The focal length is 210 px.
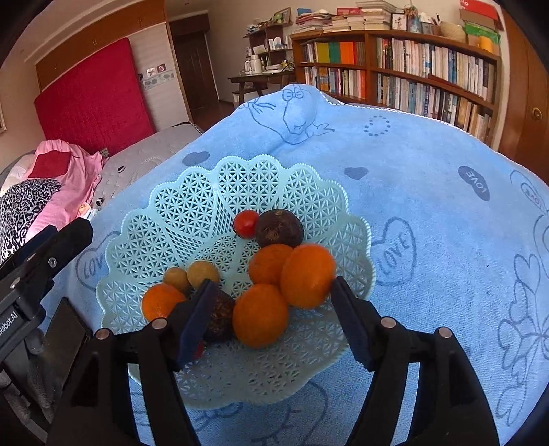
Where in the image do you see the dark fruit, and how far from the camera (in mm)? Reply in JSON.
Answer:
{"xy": [220, 317], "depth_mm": 134}

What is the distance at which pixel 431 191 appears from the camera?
0.211 m

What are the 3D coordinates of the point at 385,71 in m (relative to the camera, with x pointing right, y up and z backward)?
(0.677, 0.928, -0.872)

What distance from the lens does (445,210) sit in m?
0.188

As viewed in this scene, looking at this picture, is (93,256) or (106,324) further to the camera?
(93,256)

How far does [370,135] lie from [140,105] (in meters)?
3.224

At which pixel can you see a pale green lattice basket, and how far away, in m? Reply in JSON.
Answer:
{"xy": [192, 213], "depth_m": 0.214}

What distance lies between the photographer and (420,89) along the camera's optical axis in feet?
2.528

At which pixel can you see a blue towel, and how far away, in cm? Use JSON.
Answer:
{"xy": [429, 192], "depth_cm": 21.1}

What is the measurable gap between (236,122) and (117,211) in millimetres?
202

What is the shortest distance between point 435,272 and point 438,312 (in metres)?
0.038

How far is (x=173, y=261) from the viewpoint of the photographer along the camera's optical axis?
19.2 centimetres

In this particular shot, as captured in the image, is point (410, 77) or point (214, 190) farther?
point (410, 77)

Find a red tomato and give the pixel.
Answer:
(198,350)

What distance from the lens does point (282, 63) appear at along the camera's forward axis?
1824mm

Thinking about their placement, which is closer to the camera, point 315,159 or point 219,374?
point 219,374

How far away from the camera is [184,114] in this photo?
114.27 inches

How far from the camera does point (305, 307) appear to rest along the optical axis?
0.117 meters

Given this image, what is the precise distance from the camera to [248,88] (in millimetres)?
2477

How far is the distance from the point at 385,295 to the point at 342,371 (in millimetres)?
70

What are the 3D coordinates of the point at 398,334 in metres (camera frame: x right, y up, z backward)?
(0.047, -0.041, -0.062)
